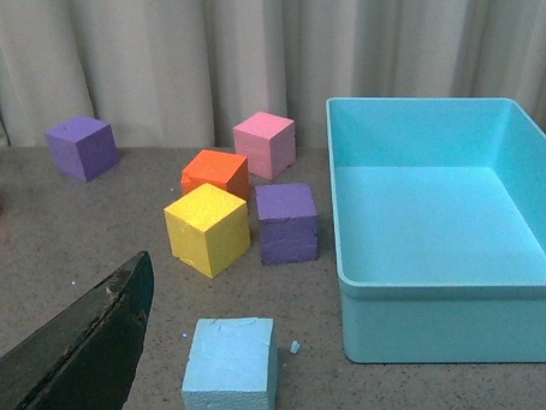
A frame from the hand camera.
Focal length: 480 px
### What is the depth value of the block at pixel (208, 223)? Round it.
roughly 45 centimeters

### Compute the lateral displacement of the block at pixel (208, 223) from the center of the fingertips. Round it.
left: 10 centimeters

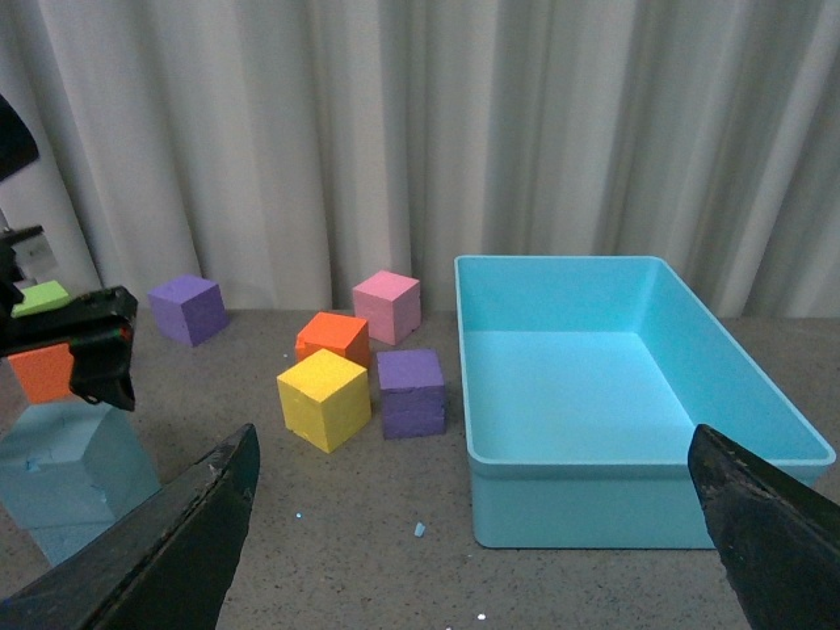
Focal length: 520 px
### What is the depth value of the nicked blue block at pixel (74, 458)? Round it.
roughly 30 centimeters

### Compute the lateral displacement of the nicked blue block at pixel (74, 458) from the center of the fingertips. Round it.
left: 21 centimeters

